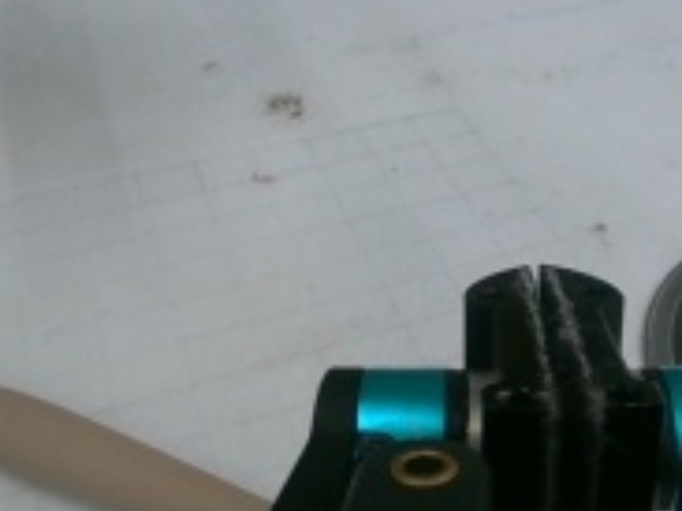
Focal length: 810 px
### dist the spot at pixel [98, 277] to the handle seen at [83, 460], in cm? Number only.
8.9

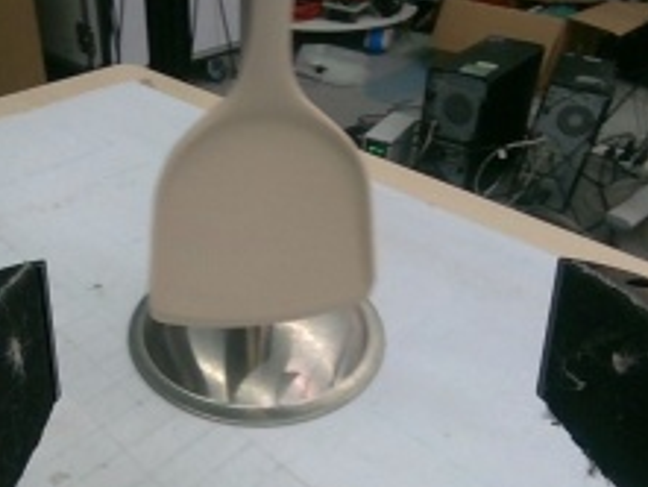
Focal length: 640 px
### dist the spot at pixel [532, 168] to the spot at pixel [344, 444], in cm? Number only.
158.6

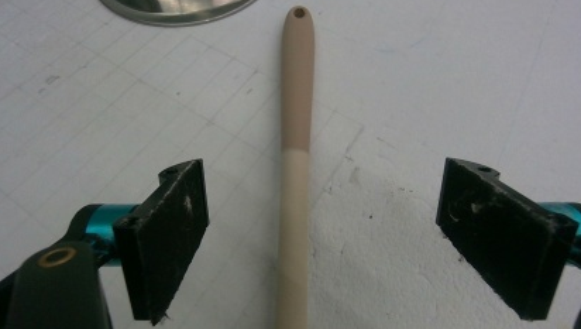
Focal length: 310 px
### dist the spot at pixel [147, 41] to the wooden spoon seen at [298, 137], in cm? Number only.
13.3

